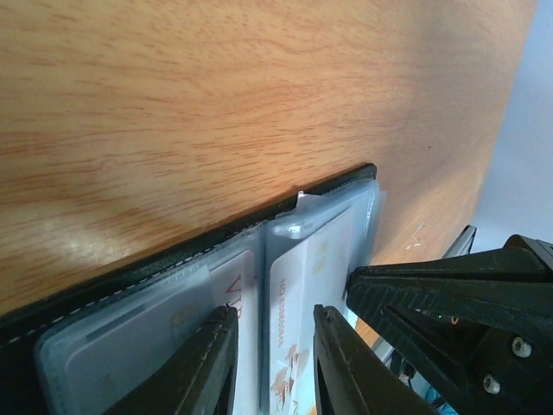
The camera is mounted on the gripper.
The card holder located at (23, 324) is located two inches from the end effector's fingertips.
